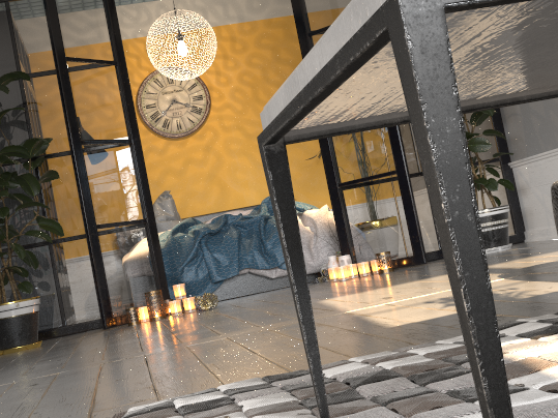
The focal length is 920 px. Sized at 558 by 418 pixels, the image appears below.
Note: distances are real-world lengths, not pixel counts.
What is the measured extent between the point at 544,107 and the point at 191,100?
3.97 m

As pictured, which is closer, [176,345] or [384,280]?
[176,345]

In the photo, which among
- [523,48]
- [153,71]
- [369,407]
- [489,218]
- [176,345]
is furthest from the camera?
[153,71]

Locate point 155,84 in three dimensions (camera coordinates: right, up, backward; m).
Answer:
(-1.21, 1.23, -9.02)

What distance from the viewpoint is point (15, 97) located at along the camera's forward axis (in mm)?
6225

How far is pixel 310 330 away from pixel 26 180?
4.68m

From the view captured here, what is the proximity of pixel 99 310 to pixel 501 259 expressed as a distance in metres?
2.48

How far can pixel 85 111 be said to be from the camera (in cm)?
597

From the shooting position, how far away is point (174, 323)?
511 cm

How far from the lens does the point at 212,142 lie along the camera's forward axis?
9.12 metres

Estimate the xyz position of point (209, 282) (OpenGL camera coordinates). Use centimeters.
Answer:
(-51, -55, -677)

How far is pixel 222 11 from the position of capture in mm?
9238

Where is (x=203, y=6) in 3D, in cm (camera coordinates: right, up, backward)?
(-76, 204, -921)

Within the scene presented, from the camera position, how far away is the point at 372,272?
6.40 m

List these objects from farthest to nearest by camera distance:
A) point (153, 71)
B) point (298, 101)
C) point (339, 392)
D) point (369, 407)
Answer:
1. point (153, 71)
2. point (339, 392)
3. point (369, 407)
4. point (298, 101)

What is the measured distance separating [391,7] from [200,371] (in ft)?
6.38

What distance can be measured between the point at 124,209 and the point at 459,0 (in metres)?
5.52

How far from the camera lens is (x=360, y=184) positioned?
21.1ft

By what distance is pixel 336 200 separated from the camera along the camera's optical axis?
6.52 metres

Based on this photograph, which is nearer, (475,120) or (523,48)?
(523,48)

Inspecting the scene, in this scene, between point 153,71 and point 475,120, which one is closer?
point 475,120

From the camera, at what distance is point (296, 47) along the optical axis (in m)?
9.34

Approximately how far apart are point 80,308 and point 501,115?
335 centimetres
